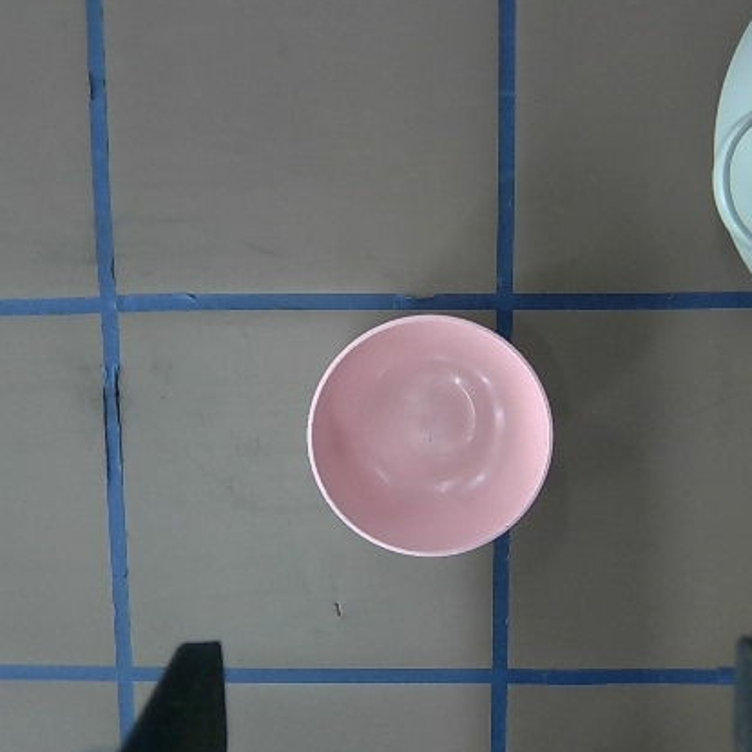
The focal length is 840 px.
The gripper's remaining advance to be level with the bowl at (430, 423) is 34 cm.
